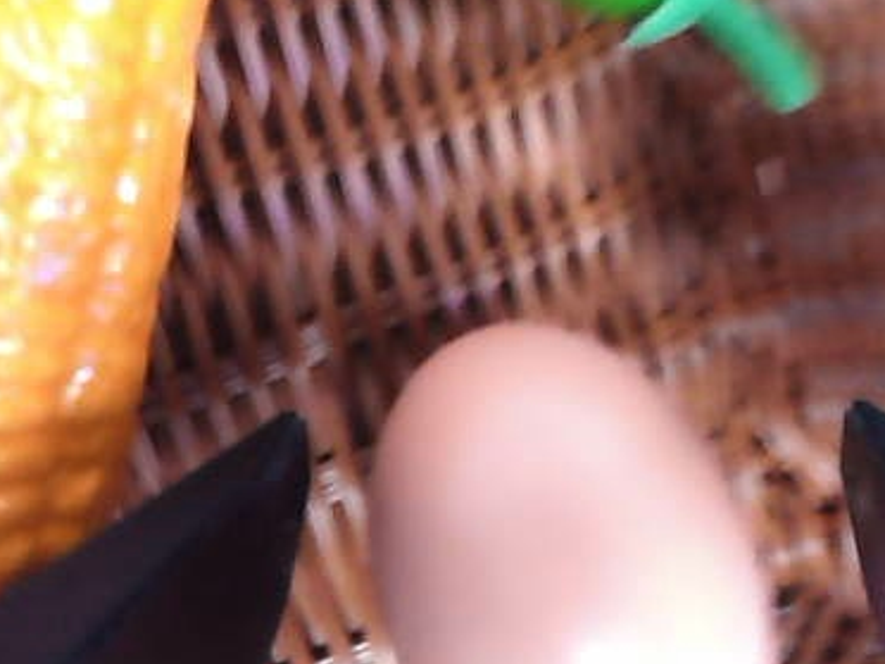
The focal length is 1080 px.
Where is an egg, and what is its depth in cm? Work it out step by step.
Pixel: (574, 591)
Opposite edges: (372, 535), (748, 535)
Size in pixels = 748 - 372 = 376 px
Physical size ≈ 4.3 cm
Distance = focal length · physical size / size in pixels = 1080 · 4.3 / 376 = 12.4 cm
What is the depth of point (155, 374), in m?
0.139
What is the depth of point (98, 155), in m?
0.101
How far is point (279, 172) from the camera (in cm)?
14.4
